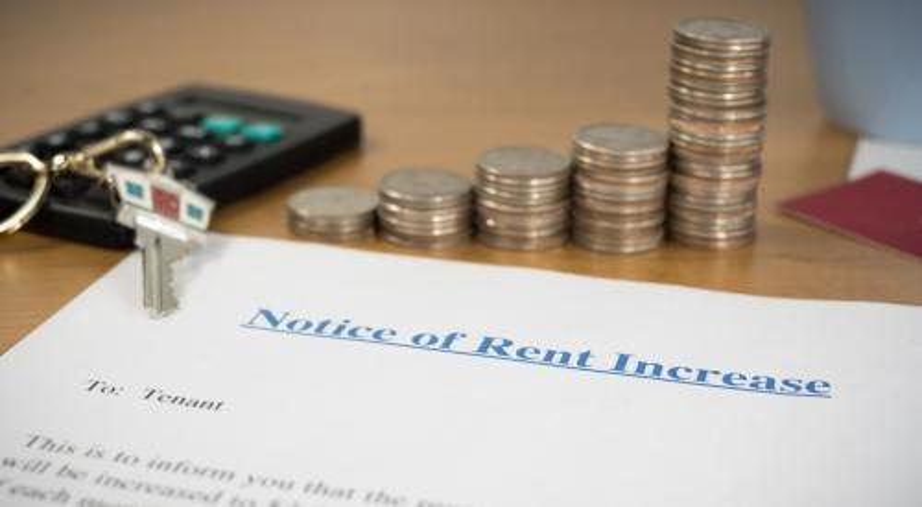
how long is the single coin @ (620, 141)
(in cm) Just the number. 2.3
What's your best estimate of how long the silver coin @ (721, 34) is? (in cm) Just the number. 2.4
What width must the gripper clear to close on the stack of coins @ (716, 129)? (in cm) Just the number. 2.3
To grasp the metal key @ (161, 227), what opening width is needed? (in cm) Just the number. 2.2
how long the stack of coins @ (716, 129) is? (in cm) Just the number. 5.6
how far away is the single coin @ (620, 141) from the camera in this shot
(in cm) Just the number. 44.7
